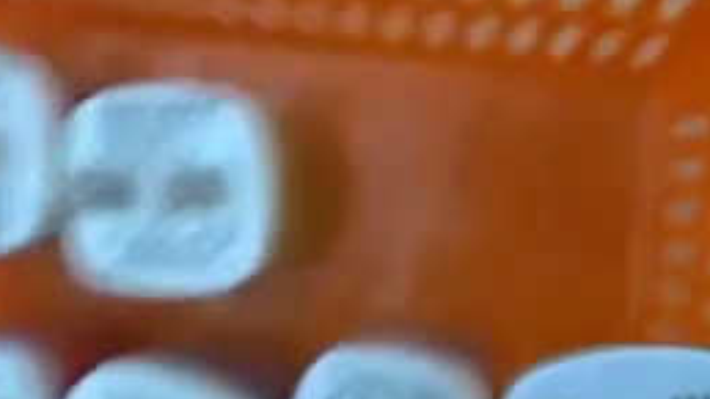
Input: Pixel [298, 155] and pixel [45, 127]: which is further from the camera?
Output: Pixel [298, 155].
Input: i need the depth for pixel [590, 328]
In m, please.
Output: 0.155 m.
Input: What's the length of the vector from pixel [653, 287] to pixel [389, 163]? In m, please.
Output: 0.052 m.
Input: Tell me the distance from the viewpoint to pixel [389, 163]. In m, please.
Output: 0.162 m.
